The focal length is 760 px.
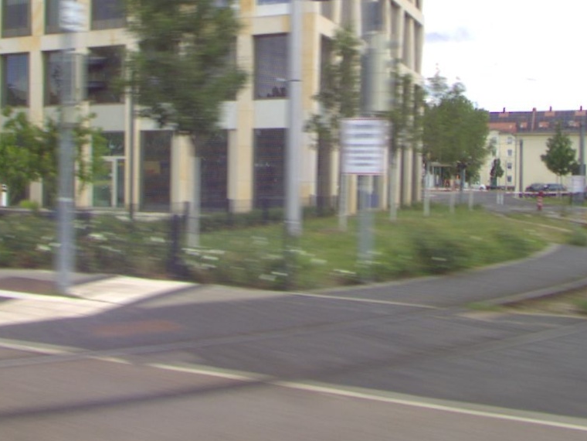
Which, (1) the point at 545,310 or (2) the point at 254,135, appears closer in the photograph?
(1) the point at 545,310

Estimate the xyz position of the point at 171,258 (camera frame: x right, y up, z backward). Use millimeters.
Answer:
(-1732, -514, -10609)

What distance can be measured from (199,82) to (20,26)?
87.8 ft

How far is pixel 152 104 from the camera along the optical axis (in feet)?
41.6

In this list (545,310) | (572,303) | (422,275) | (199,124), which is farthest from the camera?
(199,124)

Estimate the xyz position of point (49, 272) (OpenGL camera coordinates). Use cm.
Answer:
(-335, -69, -1024)

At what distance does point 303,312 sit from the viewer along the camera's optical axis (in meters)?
8.30

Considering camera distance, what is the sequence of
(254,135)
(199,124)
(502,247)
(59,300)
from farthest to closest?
(254,135) > (502,247) > (199,124) > (59,300)

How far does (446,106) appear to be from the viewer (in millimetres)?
36135

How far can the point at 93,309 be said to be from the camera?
26.2ft

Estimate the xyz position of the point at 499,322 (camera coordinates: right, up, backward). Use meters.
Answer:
(2.16, -1.03, -8.30)

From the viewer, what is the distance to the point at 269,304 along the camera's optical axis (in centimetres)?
870

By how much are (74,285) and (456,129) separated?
78.2ft

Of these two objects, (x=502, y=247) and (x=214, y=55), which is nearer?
(x=214, y=55)

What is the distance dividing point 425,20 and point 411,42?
145 inches

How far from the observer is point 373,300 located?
931cm

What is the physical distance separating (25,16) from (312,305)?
3171 cm

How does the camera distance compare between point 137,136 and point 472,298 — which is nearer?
point 472,298

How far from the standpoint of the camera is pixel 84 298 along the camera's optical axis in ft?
28.0

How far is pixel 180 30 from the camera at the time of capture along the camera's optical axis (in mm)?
12665

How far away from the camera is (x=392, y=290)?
1010 cm

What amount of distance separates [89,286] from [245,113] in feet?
74.3

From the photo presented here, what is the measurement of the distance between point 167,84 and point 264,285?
15.6 feet
